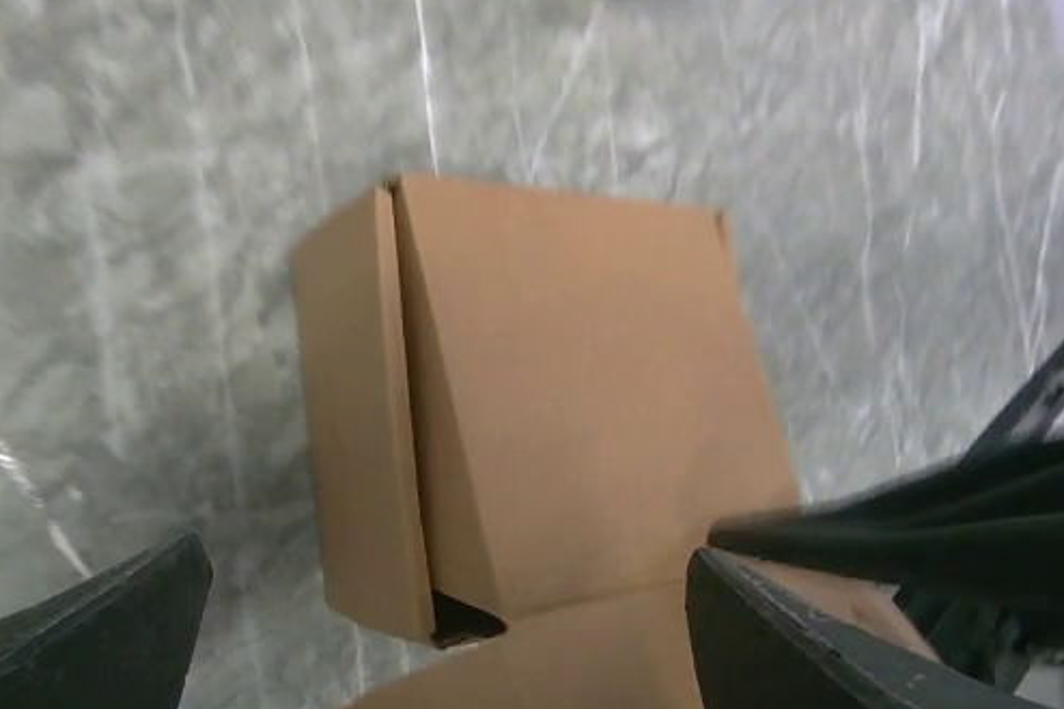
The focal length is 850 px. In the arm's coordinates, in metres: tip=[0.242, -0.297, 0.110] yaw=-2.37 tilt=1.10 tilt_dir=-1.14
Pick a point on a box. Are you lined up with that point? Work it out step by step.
Box: at (537, 393)
Spot straight below the gripper: (263, 558)
Gap right in the image ≈ 0.035 m
Gap up in the image ≈ 0.037 m
Image right, in the arm's axes = (cos(yaw), sin(yaw)) = (cos(-2.37), sin(-2.37)) = (-0.717, -0.697)
Image up, in the arm's axes = (-sin(yaw), cos(yaw)) = (0.697, -0.717)
Move = gap right × image right + gap up × image up = 0.035 × (-0.717, -0.697) + 0.037 × (0.697, -0.717) = (0.001, -0.051) m
Target = tip + move = (0.242, -0.297) + (0.001, -0.051) = (0.243, -0.348) m
Distance to move = √(0.001² + (-0.051)²) = 0.051 m
Lined up (within 0.02 m)? 0.051 ≥ 0.02, so no
